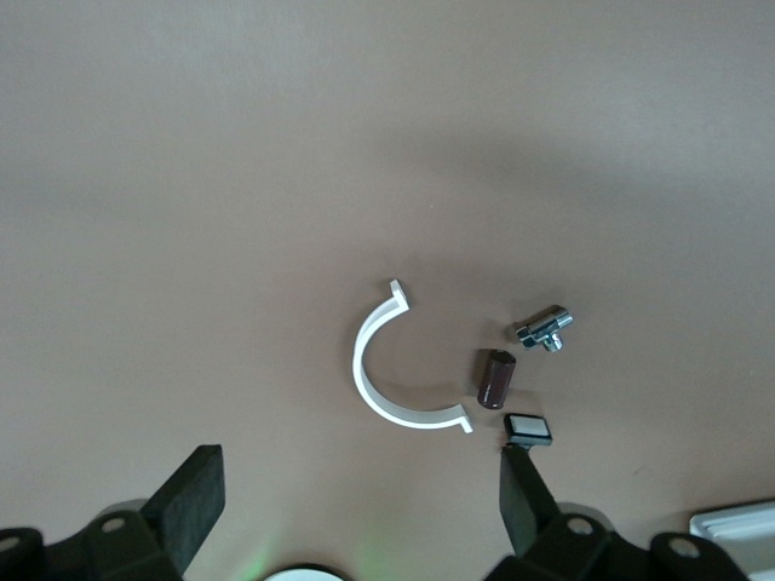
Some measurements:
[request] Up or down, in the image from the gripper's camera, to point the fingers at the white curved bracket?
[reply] up
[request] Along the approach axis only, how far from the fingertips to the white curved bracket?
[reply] about 0.314 m
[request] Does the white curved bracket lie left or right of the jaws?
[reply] right
